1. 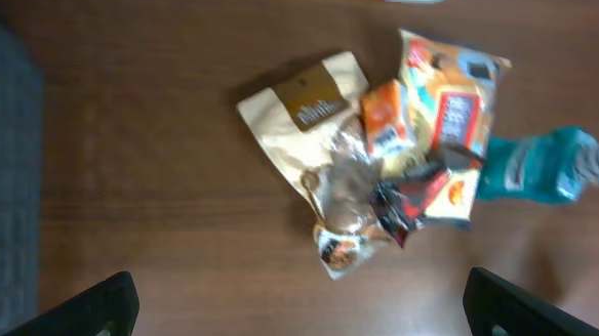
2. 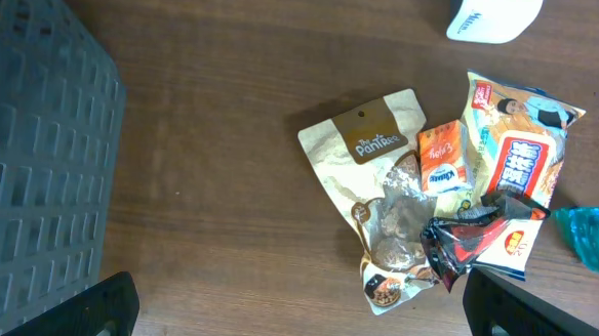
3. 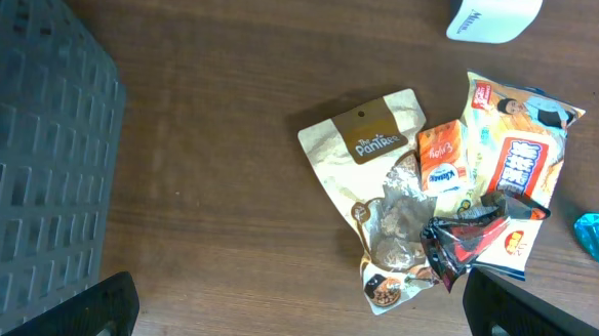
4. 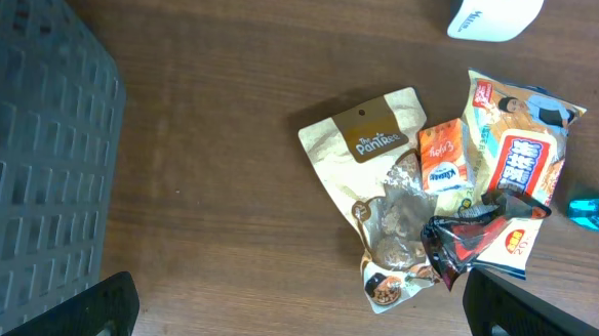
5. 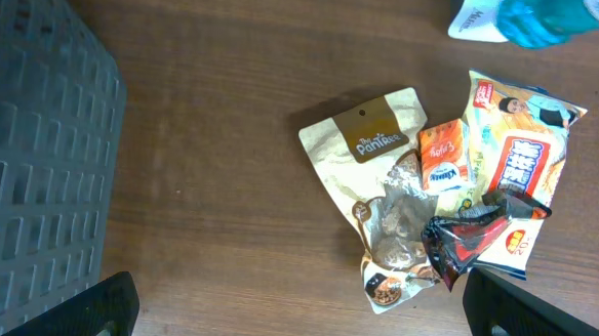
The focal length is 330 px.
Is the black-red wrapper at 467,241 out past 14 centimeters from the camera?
yes
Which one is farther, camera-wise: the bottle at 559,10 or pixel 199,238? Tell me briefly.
Comparing the bottle at 559,10 with pixel 199,238, the object at greater depth is pixel 199,238.
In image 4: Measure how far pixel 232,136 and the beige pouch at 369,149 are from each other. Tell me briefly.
As the crow flies, pixel 232,136 to the beige pouch at 369,149 is 16 centimeters.
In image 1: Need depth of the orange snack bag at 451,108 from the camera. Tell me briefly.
The camera sees the orange snack bag at 451,108 at a depth of 37 centimeters.
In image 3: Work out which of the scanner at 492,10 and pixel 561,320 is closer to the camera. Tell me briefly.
Of the scanner at 492,10 and pixel 561,320, the lower depth value goes to pixel 561,320.
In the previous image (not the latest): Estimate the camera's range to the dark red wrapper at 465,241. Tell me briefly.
The distance between the lens and the dark red wrapper at 465,241 is 34 centimeters.
